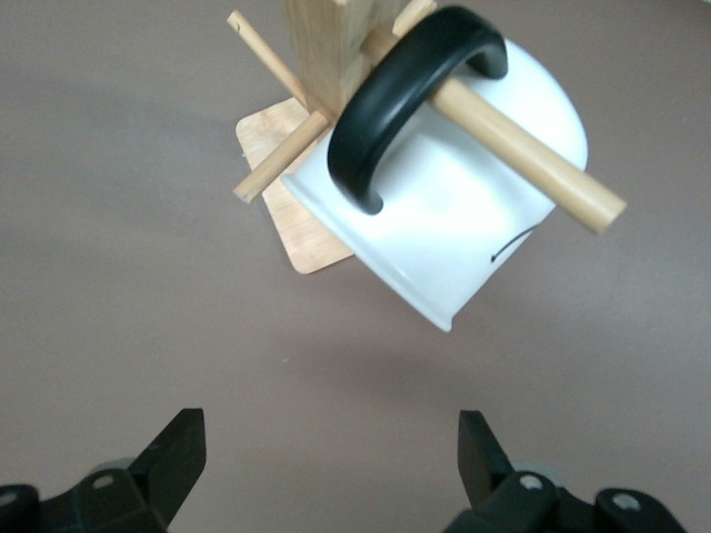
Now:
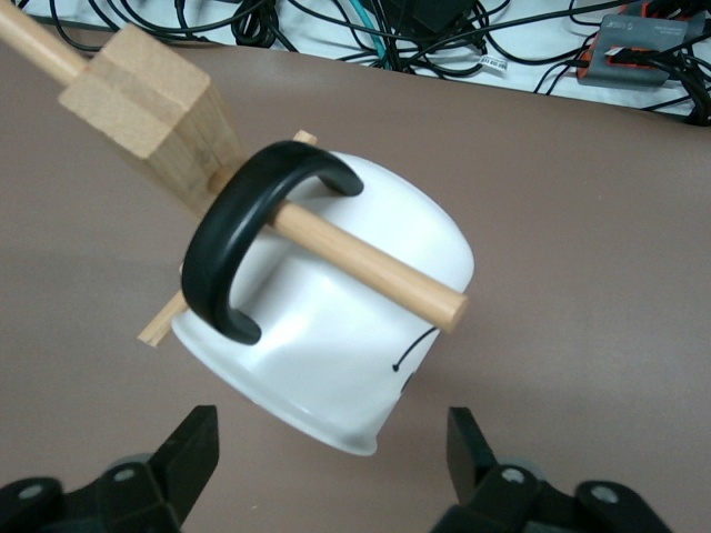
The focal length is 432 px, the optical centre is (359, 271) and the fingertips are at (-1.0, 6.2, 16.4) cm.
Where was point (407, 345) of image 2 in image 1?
[507, 240]
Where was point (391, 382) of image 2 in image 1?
[484, 271]
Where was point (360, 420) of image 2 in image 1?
[446, 297]
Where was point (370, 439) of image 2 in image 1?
[449, 316]
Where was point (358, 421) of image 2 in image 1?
[444, 297]
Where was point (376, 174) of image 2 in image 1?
[521, 58]
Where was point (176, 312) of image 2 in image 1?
[274, 171]
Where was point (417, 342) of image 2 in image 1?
[516, 239]
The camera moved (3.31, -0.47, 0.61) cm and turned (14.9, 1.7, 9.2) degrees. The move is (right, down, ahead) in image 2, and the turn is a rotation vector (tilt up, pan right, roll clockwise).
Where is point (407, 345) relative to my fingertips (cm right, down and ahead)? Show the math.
Same point in image 1: (507, 240)
Lens distortion: small
Without the rotation = (507, 240) rotated by (-14.9, -1.7, -9.2) degrees = (496, 330)
Shift in x = 496 - 407 = 89 px
Pixels from centre = 496 - 359 = 137 px
Depth = (focal length × move right - pixels from centre × move ahead) / shift = (432 × 3.31 - 137 × 0.61) / 89 = (1429.92 - 83.57) / 89 = 1346.35 / 89 = 15.1 cm
Right of the camera = (x - centre x) × depth / focal length = (407 - 359) × 15.1 / 432 = 1.7 cm
Down from the camera = (y - centre y) × depth / focal length = (345 - 271) × 15.1 / 432 = 2.6 cm
Offset = (right, down, depth) - fingertips = (1.7, 2.6, 15.1) - (-1.0, 6.2, 16.4) = (2.7, -3.6, -1.3) cm
Between the fingers? no
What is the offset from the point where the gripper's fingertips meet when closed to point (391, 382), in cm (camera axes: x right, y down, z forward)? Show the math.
Same point in image 1: (484, 271)
Lens distortion: small
Without the rotation = (484, 271) rotated by (-14.9, -1.7, -9.2) degrees = (481, 365)
Shift in x = 481 - 391 = 90 px
Pixels from centre = 481 - 359 = 122 px
Depth = (focal length × move right - pixels from centre × move ahead) / shift = (432 × 3.31 - 122 × 0.61) / 90 = (1429.92 - 74.42) / 90 = 1355.5 / 90 = 15.1 cm
Right of the camera = (x - centre x) × depth / focal length = (391 - 359) × 15.1 / 432 = 1.1 cm
Down from the camera = (y - centre y) × depth / focal length = (382 - 271) × 15.1 / 432 = 3.9 cm
Offset = (right, down, depth) - fingertips = (1.1, 3.9, 15.1) - (-1.0, 6.2, 16.4) = (2.1, -2.3, -1.3) cm
Between the fingers? no
